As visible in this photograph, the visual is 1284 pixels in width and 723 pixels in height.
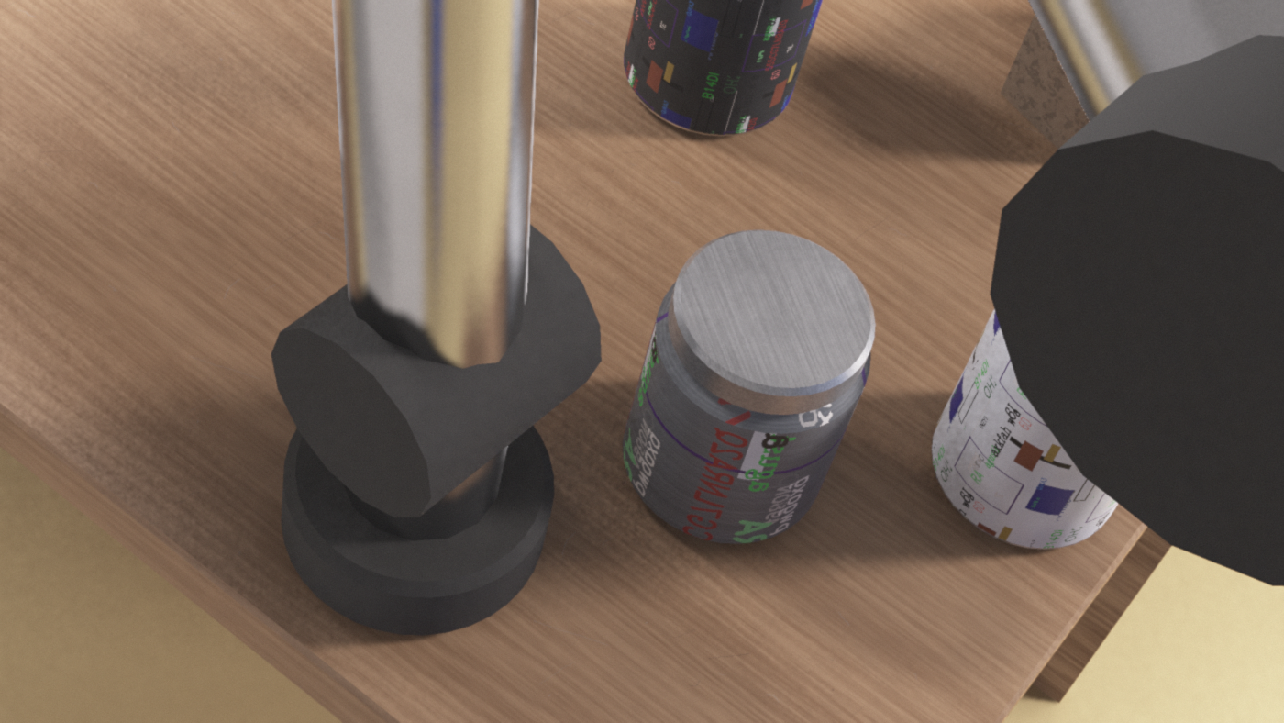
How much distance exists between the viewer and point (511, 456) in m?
0.760

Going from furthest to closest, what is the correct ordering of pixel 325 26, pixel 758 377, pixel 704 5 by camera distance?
1. pixel 325 26
2. pixel 704 5
3. pixel 758 377

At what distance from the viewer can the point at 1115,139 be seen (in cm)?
27.4

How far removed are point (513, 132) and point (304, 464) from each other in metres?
0.195

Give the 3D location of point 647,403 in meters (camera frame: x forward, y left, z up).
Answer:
(0.762, -0.002, -0.015)

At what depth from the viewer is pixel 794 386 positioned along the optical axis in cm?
71.7

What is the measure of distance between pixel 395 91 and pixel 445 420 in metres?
0.122

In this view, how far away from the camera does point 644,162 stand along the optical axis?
0.895 metres

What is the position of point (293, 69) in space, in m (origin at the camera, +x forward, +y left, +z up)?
(0.893, 0.144, 0.121)

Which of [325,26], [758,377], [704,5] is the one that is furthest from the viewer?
[325,26]

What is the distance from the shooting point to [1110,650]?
6.069 ft

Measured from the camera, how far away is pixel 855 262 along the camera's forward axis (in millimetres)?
883

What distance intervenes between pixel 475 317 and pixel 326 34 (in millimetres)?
303

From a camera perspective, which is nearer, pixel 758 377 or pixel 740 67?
pixel 758 377

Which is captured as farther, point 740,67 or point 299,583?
point 740,67

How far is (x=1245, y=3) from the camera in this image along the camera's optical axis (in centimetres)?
28.3

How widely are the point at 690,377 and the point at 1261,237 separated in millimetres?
470

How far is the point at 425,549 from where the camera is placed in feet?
2.405

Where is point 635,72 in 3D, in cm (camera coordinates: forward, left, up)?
(90.4, 0.3, 12.1)

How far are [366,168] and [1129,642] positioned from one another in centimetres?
138.2

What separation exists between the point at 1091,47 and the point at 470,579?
46.3cm

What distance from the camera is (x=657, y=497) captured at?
78.3cm
